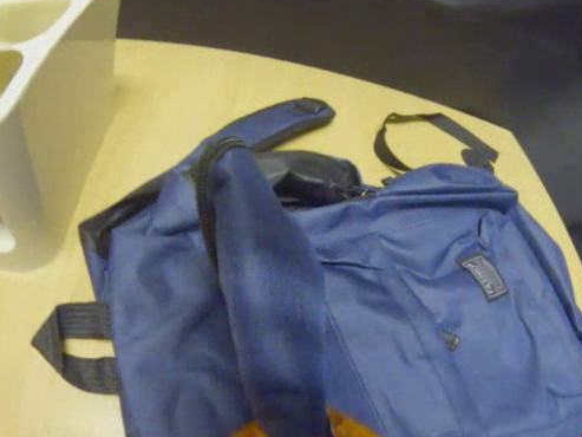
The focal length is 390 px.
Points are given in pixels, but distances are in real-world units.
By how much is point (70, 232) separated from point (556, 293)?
428mm

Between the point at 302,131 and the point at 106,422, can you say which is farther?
the point at 302,131

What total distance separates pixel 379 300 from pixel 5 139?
0.241 metres

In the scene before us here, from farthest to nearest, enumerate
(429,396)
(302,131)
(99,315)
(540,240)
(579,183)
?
(579,183) > (302,131) > (540,240) > (99,315) > (429,396)

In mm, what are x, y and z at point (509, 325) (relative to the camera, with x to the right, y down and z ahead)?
(162, 84, 246)

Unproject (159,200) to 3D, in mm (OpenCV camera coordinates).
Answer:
(-91, -17, 262)

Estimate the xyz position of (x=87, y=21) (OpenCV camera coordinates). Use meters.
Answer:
(-0.142, -0.165, 0.216)

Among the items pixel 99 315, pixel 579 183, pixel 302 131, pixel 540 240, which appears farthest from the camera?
pixel 579 183

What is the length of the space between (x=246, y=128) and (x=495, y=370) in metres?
0.336

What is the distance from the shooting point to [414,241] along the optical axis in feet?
0.887

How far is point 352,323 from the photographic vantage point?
0.214 meters

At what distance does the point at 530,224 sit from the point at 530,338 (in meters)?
0.143

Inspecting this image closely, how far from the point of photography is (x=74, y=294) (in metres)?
0.251

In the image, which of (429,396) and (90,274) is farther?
(90,274)

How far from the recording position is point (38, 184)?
0.705ft

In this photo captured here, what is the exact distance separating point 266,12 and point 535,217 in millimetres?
484

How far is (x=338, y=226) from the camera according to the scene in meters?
0.262

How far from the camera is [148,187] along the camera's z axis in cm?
27.1

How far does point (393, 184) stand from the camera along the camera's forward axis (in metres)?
0.300

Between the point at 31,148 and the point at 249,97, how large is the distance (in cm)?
31.1

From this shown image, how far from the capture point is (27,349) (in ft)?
0.703

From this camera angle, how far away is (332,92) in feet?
1.686

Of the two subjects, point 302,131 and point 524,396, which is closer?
point 524,396
